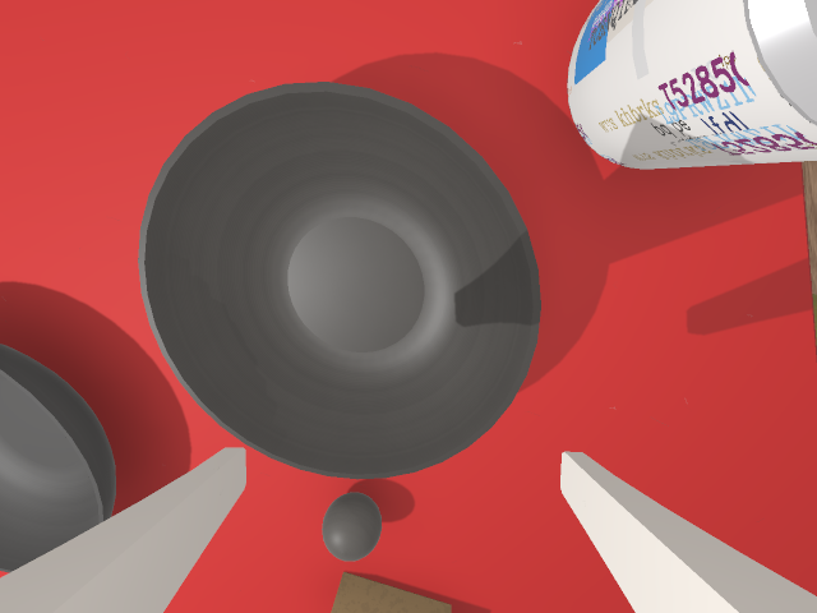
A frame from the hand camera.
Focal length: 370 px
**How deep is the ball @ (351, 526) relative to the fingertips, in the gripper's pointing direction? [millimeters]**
around 87 mm

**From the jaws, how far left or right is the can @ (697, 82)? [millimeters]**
right: 61 mm

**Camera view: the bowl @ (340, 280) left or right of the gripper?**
left

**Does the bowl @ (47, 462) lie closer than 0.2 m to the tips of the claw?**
no

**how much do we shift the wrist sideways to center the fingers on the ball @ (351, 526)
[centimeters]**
left: 3.1 cm

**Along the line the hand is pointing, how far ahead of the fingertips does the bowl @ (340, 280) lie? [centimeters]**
around 7.9 cm

